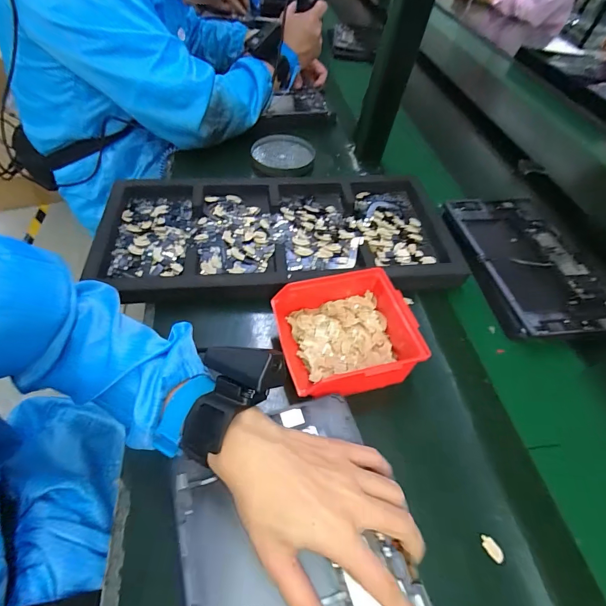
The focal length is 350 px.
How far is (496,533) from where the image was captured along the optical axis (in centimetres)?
32.7

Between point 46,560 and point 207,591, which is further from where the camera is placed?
point 46,560

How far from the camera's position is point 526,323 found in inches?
17.49

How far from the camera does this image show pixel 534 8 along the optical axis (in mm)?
1324

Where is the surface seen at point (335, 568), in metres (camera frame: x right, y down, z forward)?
(0.024, 0.202, 0.280)

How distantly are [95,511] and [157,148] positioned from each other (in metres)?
0.587

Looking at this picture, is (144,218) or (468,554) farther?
(144,218)

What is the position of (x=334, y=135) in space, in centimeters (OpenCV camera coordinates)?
(6.1, -33.6, 68.9)

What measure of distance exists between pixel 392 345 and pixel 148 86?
1.680 feet

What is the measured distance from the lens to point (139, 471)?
312mm

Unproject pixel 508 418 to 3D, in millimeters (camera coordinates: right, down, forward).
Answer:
(211, 118, 383)

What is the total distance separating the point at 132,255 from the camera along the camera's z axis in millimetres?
449

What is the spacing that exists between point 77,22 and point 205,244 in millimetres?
350

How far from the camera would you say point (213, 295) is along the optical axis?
424mm

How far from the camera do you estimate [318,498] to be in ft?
0.834

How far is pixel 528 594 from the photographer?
0.988 ft

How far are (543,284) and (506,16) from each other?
1.551 m

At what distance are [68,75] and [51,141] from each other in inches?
6.32

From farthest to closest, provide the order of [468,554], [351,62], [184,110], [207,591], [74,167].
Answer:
[351,62]
[74,167]
[184,110]
[468,554]
[207,591]

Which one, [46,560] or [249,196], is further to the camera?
[249,196]

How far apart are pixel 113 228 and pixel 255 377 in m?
0.357

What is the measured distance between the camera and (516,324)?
444 mm

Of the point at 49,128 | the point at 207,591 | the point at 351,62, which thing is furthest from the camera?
the point at 351,62
